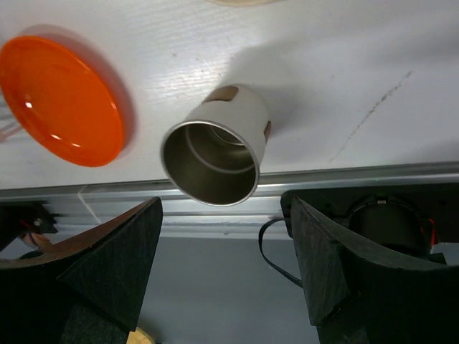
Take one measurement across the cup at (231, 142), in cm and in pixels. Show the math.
Physical size ~ 10.2 cm
Opposite edges: (180, 188), (268, 111)
Apparent size = sqrt((268 - 180)**2 + (188 - 111)**2) = 117 px
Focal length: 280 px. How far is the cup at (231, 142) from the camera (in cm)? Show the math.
Depth = focal length * physical size / apparent size = 280 * 10.2 / 117 = 24.4 cm
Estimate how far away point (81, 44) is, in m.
0.27
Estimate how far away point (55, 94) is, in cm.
30.6
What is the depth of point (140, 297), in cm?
11.8
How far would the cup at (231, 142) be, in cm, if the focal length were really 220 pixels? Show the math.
Depth = focal length * physical size / apparent size = 220 * 10.2 / 117 = 19.2 cm
